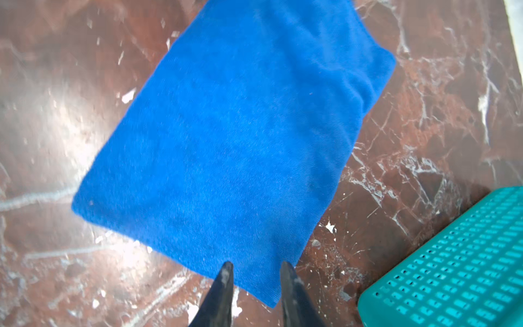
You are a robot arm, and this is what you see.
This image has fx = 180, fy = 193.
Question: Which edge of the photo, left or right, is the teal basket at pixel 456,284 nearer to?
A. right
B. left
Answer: A

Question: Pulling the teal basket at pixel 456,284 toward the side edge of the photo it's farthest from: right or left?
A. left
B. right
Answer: A

